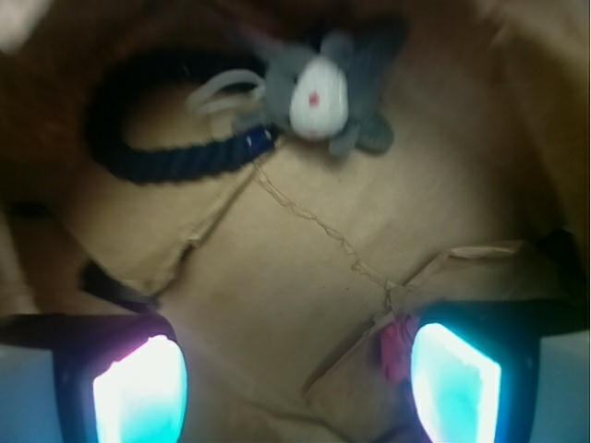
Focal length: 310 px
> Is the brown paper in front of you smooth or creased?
The brown paper is creased and folded in places.
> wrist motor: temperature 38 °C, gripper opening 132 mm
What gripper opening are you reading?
132 mm
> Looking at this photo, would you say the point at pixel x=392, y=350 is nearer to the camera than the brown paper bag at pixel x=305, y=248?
Yes
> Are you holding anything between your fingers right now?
No, nothing.
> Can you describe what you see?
I see the inside of what looks like a brown paper bag, with a grey and white plush toy, a dark twisted loop like a rope and a bit of something pink, and my two glowing fingertips at the lower edge.
